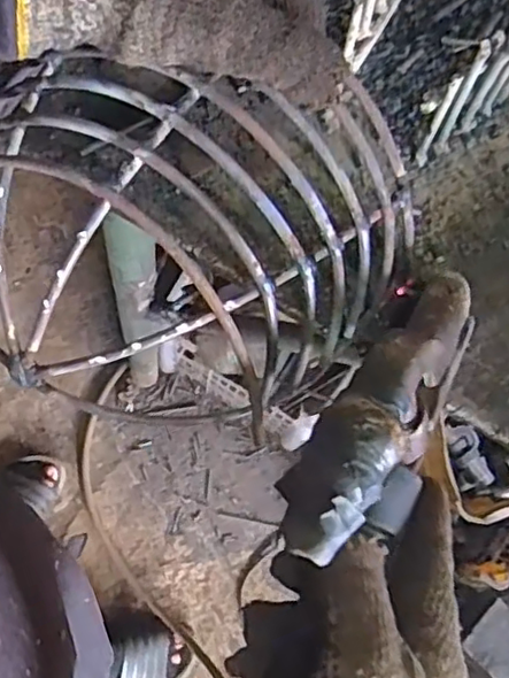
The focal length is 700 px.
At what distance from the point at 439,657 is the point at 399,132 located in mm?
292

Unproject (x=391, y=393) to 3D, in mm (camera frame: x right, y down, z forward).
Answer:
(56, 23, 300)

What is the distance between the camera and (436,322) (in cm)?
35.8

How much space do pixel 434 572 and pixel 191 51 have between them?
246mm

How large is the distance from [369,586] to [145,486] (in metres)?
0.975

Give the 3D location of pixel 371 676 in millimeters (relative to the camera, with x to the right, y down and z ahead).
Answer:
(43, 126, 265)

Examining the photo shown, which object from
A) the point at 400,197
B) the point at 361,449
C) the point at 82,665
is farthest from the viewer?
the point at 82,665

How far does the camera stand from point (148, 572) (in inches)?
47.00

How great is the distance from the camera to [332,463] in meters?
0.283

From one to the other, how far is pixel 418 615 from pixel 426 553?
29mm

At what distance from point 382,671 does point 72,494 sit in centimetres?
102.0

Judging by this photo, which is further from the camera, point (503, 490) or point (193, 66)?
point (503, 490)

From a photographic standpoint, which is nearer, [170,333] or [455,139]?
[170,333]

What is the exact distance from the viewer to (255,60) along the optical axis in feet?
0.951

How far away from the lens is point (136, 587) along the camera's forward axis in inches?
46.83

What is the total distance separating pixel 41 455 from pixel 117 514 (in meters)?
0.172

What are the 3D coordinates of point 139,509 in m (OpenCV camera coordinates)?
(-0.204, 0.302, 1.216)

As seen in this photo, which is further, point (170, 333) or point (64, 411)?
point (64, 411)

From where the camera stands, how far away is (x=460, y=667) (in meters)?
0.295

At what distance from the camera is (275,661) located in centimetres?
31.3

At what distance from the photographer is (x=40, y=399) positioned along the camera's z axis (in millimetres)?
1243

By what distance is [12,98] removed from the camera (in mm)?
326

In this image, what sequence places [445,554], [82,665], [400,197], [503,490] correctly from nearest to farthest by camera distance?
1. [445,554]
2. [400,197]
3. [82,665]
4. [503,490]
